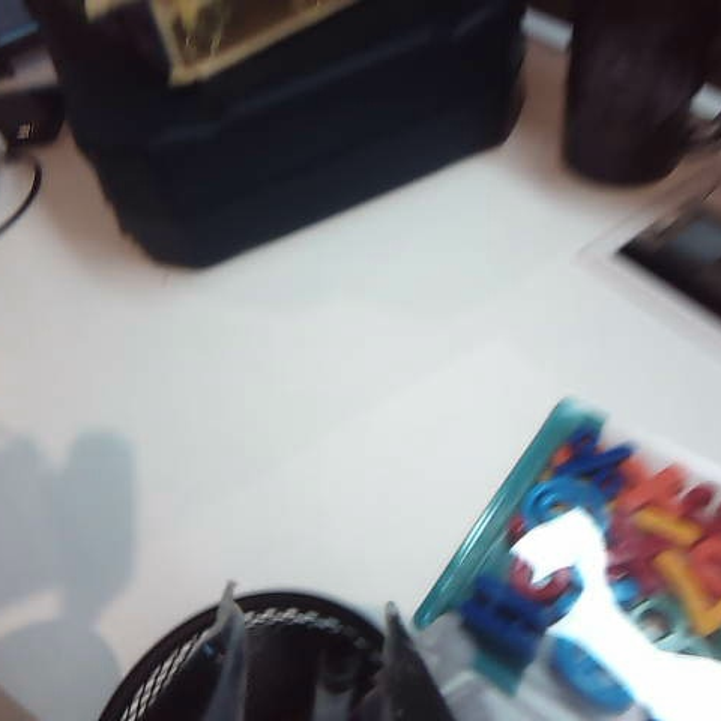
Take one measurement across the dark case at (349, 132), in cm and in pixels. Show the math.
True span ≈ 26.8 cm
Edge pixels: (74, 132), (508, 132)
Span in pixels = 508 - 74 = 434 px
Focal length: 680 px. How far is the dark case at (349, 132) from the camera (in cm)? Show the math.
Depth = focal length · true span / span in pixels = 680 · 26.8 / 434 = 42.0 cm
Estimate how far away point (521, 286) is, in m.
0.382
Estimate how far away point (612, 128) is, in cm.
39.9
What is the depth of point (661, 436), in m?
0.315
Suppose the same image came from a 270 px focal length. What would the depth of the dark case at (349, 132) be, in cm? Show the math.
Depth = focal length · true span / span in pixels = 270 · 26.8 / 434 = 16.7 cm
